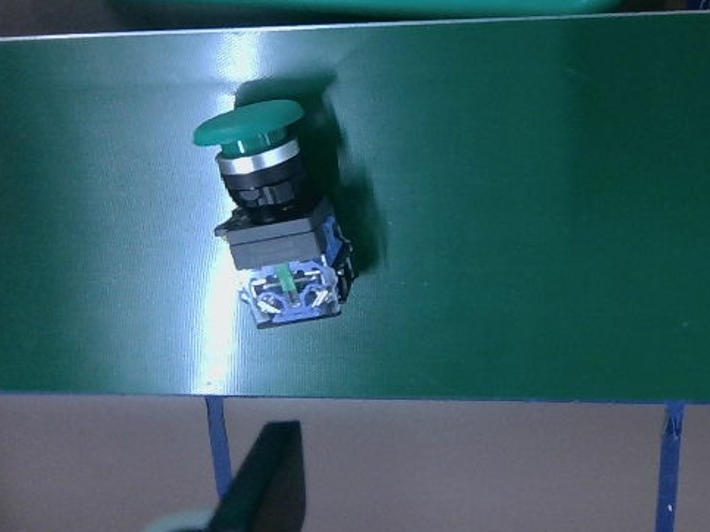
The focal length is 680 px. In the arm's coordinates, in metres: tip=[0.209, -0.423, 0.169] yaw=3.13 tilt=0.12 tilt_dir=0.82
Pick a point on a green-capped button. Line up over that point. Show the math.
Green-capped button: pixel (252, 128)
Spot straight below the gripper: (509, 282)
Offset right in the picture ≈ -0.085 m
Offset up in the picture ≈ 0.064 m
Picture right, in the arm's axes = (cos(yaw), sin(yaw)) = (cos(3.13), sin(3.13)) = (-1.000, 0.012)
Picture up, in the arm's axes = (-sin(yaw), cos(yaw)) = (-0.012, -1.000)
Move = offset right × picture right + offset up × picture up = -0.085 × (-1.000, 0.012) + 0.064 × (-0.012, -1.000) = (0.084, -0.065) m
New position = tip + move = (0.209, -0.423) + (0.084, -0.065) = (0.293, -0.488) m
Distance to move = √(0.084² + (-0.065)²) = 0.106 m
Lined up to begin with (within 0.02 m)? 0.106 ≥ 0.02, so no
